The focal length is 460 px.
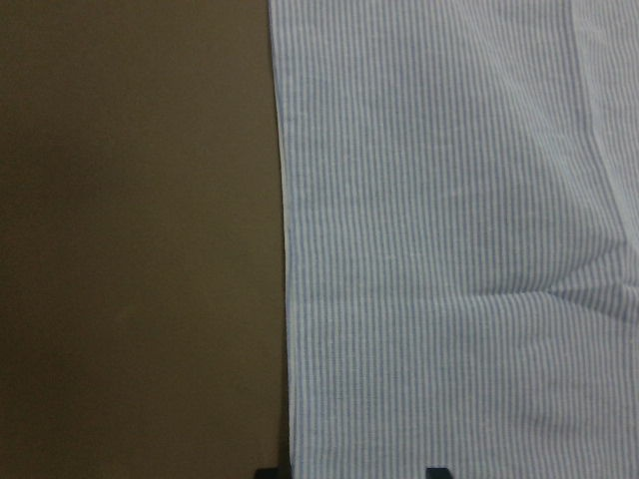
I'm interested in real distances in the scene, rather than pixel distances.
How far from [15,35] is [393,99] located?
140 millimetres

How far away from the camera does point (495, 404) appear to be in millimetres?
172

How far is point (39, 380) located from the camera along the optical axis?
0.15 metres

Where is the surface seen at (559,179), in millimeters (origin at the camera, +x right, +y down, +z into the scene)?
(94, -25, 182)

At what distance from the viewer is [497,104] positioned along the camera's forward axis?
18.4 centimetres

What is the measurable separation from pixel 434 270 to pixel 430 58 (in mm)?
85

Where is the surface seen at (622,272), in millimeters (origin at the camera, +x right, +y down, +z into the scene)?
(117, 12, 180)

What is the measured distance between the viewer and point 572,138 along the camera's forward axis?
193mm

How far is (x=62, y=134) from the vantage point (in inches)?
6.37

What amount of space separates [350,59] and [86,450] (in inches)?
6.60

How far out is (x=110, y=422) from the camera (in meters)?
0.15

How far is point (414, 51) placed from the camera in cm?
18.6

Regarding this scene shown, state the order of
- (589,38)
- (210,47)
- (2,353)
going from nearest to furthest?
(2,353) → (210,47) → (589,38)

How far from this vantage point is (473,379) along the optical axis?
17.1cm

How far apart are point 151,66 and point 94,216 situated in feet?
0.19

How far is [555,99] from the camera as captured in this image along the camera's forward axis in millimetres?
195

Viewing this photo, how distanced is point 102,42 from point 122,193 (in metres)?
0.06

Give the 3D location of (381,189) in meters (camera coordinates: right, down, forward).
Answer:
(0.024, -0.020, 0.177)

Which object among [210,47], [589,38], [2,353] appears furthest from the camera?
[589,38]

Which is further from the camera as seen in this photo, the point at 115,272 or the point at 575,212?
the point at 575,212

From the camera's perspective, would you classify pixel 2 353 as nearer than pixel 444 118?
Yes

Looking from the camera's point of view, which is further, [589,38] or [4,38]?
[589,38]
